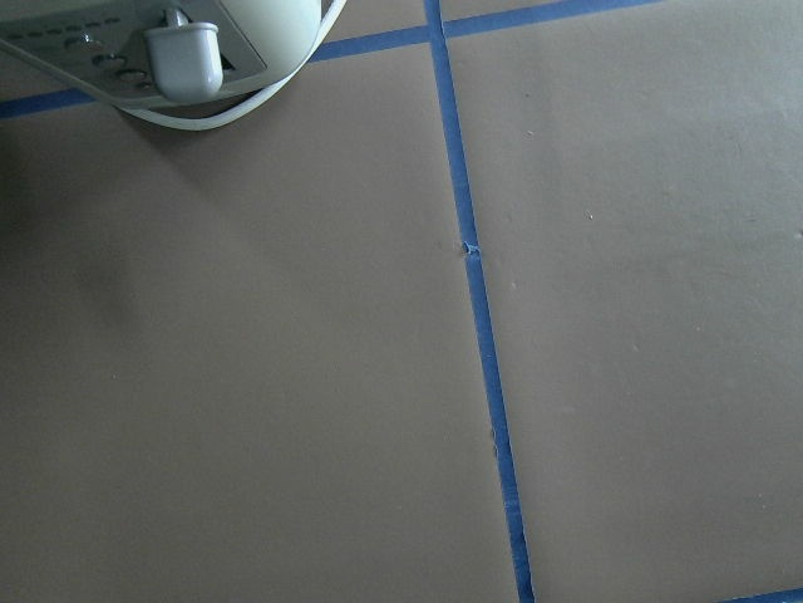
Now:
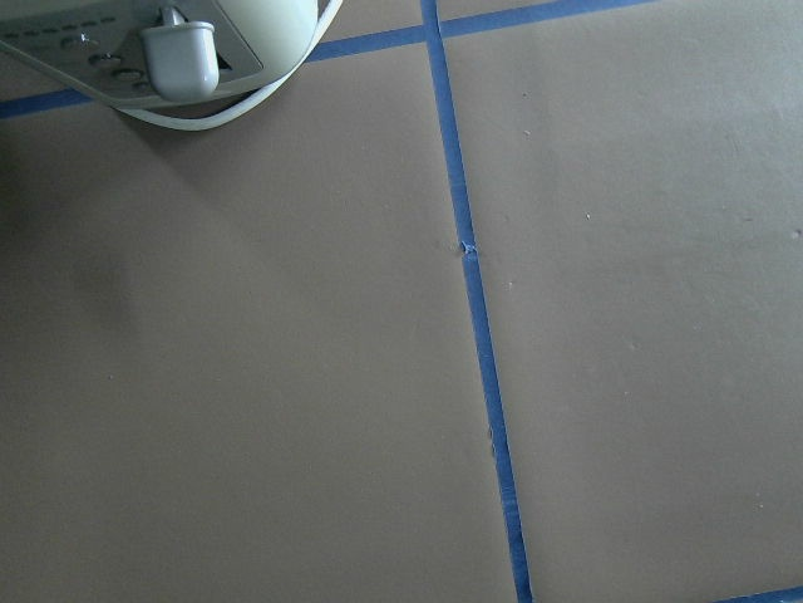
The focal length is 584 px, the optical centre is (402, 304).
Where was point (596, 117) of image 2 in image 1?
[599, 117]
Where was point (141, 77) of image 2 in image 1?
[144, 77]
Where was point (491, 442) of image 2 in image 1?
[493, 442]
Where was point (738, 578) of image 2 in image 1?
[739, 579]
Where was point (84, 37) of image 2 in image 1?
[88, 37]
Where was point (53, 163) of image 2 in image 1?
[56, 163]
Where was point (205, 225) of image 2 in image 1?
[207, 225]
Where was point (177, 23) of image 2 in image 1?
[181, 24]
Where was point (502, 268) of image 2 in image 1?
[505, 268]
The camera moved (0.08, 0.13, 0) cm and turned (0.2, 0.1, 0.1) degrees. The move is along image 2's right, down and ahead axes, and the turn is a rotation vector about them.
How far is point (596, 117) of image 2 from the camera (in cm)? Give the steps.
Same point in image 1: (599, 117)
Lens distortion: small
With the camera's turn undone = (599, 117) rotated by (-0.2, -0.1, -0.1) degrees = (597, 119)
Shift in y = 119 − 117 = 2 px, too small to triangulate
Depth ≈ 35.7 cm
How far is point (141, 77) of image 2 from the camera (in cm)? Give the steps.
Same point in image 1: (144, 77)
Lens distortion: small
With the camera's turn undone = (144, 77) rotated by (-0.2, -0.1, -0.1) degrees = (143, 80)
Shift in y = 80 − 77 = 3 px, too small to triangulate
Depth ≈ 27.5 cm
